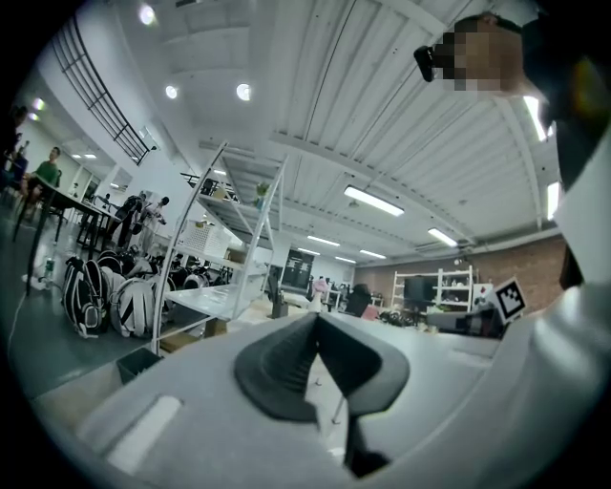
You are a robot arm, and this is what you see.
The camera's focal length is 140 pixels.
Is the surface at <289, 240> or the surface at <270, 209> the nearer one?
surface at <270, 209>
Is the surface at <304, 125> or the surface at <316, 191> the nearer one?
surface at <304, 125>
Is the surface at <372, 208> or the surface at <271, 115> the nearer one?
surface at <271, 115>
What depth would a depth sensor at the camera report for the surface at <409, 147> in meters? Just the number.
1.53
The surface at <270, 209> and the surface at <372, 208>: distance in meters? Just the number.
2.41
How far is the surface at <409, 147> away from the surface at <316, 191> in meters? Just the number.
2.03
